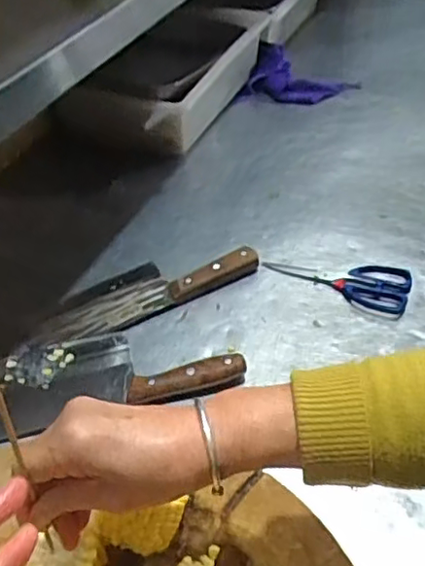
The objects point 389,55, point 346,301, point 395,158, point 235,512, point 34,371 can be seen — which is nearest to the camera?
point 235,512

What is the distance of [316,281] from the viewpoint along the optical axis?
2.497 feet

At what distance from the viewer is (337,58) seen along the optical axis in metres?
1.196

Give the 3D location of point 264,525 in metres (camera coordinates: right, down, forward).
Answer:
(0.039, 0.183, 0.452)

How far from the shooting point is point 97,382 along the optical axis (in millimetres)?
652

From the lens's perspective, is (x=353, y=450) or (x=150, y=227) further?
(x=150, y=227)

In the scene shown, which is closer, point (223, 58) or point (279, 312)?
point (279, 312)

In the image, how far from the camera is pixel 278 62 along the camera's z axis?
1.128 meters

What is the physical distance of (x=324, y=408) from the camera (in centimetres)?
33.8

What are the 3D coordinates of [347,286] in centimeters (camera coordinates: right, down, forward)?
(16.6, 0.5, 75.0)

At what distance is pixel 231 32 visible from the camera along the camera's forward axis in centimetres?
115.3

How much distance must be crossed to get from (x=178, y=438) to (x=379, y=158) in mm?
746

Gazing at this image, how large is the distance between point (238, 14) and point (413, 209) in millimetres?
514

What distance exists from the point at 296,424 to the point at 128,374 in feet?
1.140

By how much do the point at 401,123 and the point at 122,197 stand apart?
0.480 metres

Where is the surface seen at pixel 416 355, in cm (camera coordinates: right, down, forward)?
(11.9, 4.2, 35.1)

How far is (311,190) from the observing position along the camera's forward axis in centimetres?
89.5

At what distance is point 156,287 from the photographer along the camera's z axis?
747 millimetres

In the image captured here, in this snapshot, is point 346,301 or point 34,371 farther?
point 346,301

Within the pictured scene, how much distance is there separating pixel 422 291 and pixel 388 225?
0.445 feet

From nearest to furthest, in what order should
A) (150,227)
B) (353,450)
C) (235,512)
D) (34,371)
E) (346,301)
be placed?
1. (353,450)
2. (235,512)
3. (34,371)
4. (346,301)
5. (150,227)

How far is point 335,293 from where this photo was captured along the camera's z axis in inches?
29.47

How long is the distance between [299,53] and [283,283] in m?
0.584
